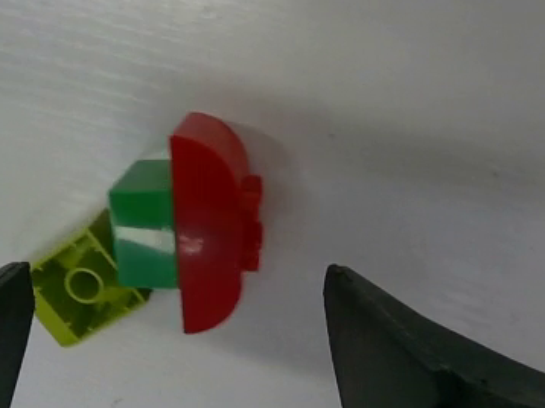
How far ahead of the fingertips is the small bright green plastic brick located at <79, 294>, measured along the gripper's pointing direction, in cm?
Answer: 2.3 cm
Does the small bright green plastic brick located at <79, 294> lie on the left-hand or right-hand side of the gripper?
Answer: left
